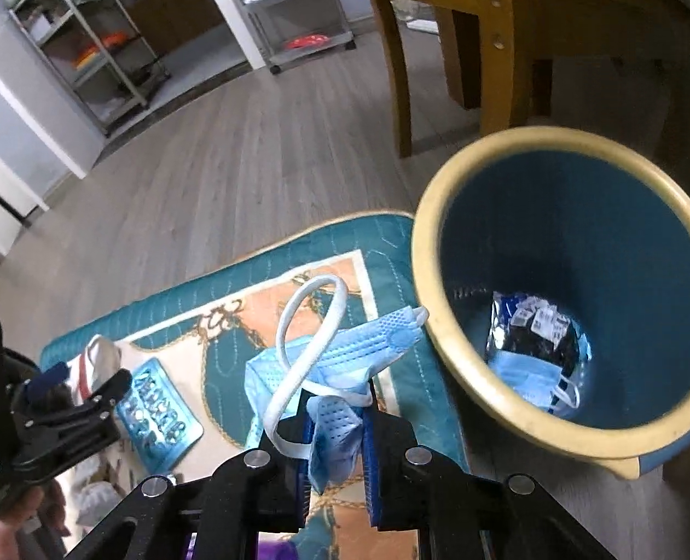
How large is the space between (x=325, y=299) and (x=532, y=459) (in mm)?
333

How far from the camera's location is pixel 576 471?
29.7 centimetres

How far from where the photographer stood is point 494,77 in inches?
9.34

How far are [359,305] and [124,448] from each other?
0.250 m

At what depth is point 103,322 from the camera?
310 millimetres

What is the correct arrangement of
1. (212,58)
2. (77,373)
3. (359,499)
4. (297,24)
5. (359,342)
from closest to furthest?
(359,342) → (359,499) → (77,373) → (297,24) → (212,58)

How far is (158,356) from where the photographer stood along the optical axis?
10.53 inches

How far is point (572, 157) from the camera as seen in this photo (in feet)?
0.775

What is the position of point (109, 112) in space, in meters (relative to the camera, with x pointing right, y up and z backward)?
(-1.504, 1.133, -1.586)

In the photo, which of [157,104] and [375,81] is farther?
[157,104]

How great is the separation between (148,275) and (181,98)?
1201 mm

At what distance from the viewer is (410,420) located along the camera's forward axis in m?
0.182

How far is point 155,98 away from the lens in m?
1.651

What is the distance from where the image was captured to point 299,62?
111.1 centimetres

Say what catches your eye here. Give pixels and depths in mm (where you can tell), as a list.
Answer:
- blue face mask [332,354]
- bin [498,394]: 151 mm

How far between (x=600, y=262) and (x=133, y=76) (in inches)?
98.99

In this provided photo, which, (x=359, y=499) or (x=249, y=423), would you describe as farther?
(x=249, y=423)

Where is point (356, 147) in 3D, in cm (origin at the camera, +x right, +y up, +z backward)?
(2.6, 29.9, -71.7)
